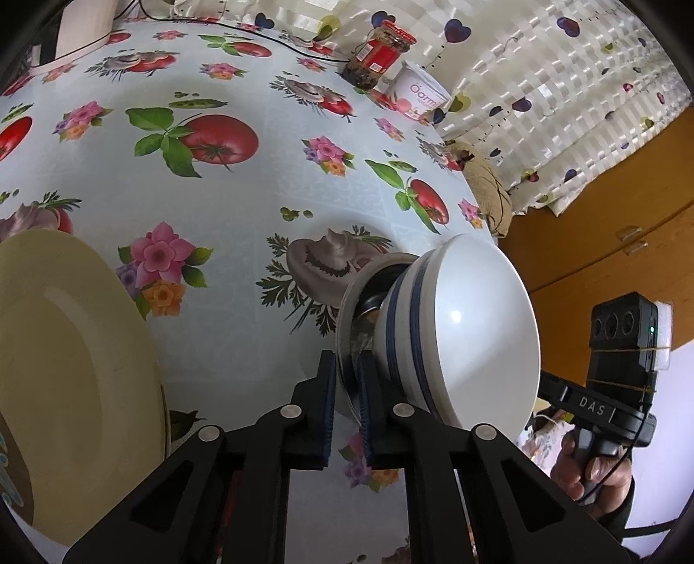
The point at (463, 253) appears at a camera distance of 14.2 centimeters.
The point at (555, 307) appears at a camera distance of 74.8 centimeters.
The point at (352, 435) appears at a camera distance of 15.0 centimeters.
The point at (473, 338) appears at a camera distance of 15.1 centimeters.
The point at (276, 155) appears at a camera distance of 19.6 centimeters.
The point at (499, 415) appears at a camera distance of 11.9 centimeters.
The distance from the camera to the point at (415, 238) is 25.5 centimeters.
